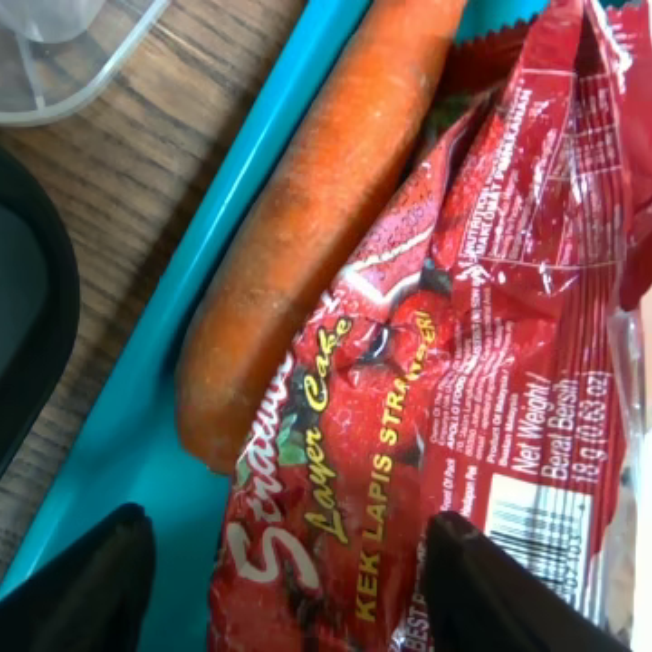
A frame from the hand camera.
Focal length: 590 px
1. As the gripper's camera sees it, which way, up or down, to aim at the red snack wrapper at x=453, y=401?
up
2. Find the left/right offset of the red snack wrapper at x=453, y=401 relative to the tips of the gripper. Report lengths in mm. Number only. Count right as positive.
31
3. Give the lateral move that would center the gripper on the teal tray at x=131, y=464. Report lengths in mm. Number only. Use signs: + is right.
-33
